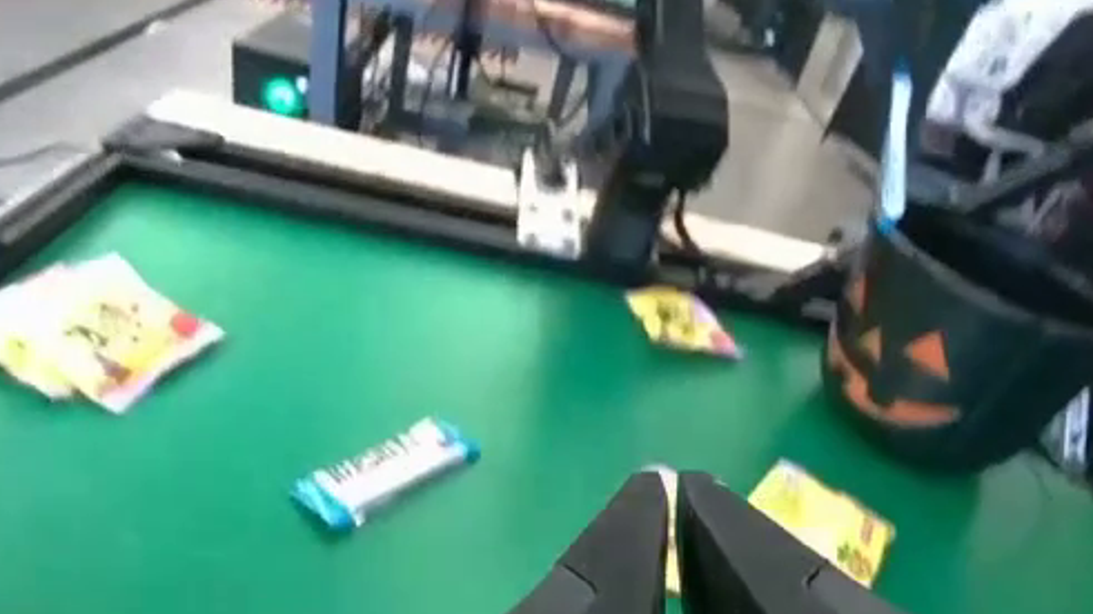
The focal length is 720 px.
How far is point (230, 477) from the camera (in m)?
0.34
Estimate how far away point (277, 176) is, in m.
0.56
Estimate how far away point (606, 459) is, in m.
0.41
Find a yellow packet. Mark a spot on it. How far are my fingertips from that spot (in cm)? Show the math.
Where the fingertips would meet: at (677, 508), depth ≈ 11.0 cm
Yellow packet: at (673, 312), depth ≈ 54.1 cm
Ahead = object depth - fingertip depth = 54.1 - 11.0 = 43.1 cm
Right of the fingertips ≈ 3.7 cm
Down from the fingertips ≈ -7.1 cm
Total distance = √(ahead² + right² + down²) = √(43.1² + 3.7² + (-7.1)²) = 43.8 cm
